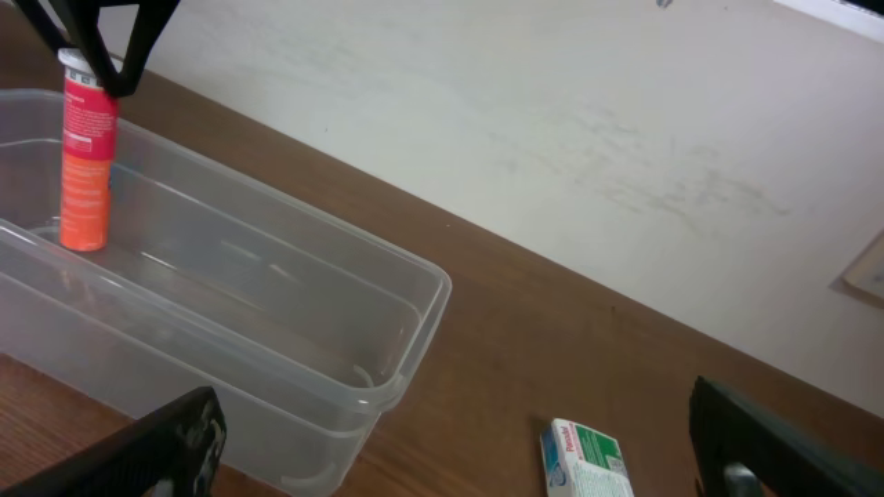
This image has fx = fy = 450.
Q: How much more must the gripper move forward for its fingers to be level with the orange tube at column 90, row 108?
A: About 20.9 centimetres.
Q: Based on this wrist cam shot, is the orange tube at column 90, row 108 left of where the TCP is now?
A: Yes.
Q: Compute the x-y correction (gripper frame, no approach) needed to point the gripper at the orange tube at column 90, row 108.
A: Left by 21.4 centimetres, then up by 3.6 centimetres.
